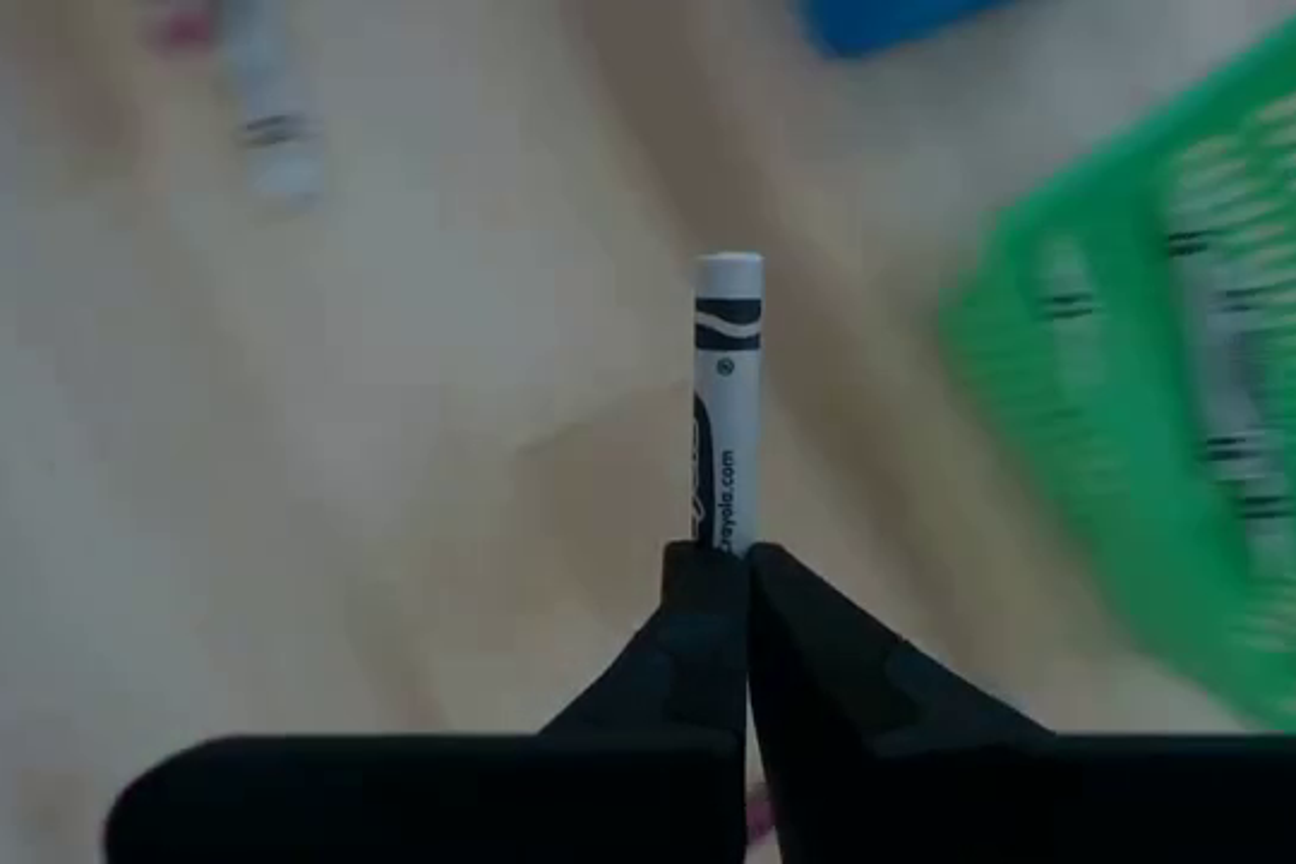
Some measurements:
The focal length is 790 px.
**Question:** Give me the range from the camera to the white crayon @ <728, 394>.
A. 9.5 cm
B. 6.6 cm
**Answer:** A

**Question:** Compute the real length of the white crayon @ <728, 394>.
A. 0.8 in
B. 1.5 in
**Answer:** B

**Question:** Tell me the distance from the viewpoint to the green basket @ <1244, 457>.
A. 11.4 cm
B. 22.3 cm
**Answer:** B

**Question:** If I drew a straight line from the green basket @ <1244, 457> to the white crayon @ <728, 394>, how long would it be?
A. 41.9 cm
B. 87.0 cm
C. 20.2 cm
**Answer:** C

